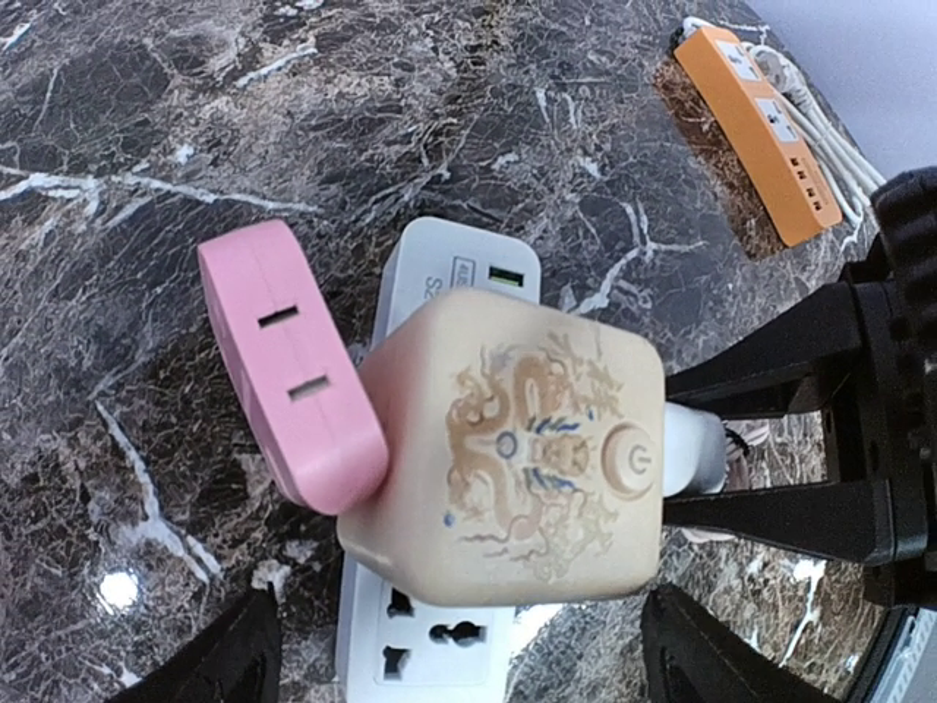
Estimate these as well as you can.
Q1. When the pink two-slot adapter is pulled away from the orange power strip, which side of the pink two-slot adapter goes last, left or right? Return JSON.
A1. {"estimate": "right"}

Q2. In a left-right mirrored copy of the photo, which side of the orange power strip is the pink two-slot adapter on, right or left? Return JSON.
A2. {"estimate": "right"}

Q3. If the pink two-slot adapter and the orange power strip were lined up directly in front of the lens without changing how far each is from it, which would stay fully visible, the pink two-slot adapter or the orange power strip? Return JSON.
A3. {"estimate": "the pink two-slot adapter"}

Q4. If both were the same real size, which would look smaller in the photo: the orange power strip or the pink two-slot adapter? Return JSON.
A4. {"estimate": "the orange power strip"}

